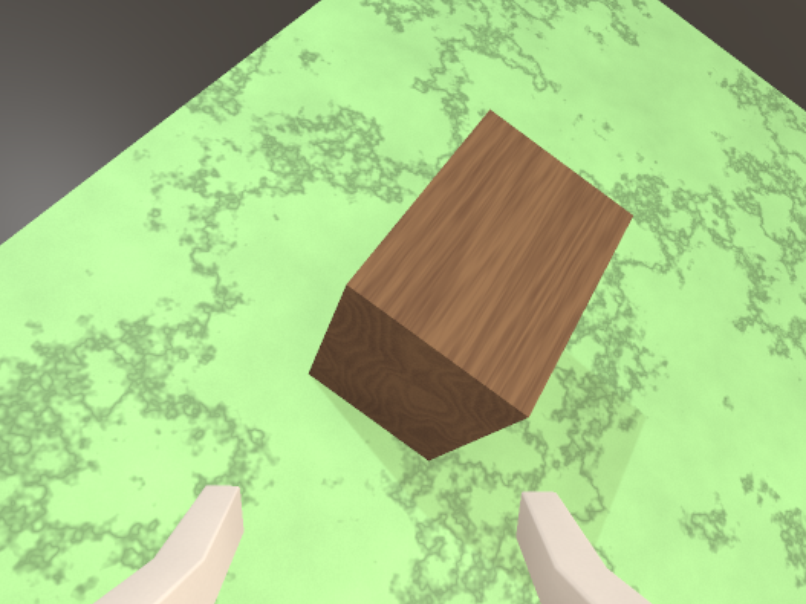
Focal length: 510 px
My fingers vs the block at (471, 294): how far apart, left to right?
I'd say 2.7 cm to the right.

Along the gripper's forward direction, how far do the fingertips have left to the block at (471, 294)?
The block at (471, 294) is 3.4 cm ahead.

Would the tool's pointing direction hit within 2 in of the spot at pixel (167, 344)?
no

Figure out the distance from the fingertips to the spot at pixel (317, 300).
My estimate: 11.8 cm.

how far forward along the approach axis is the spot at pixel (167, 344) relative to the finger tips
7.8 cm more.

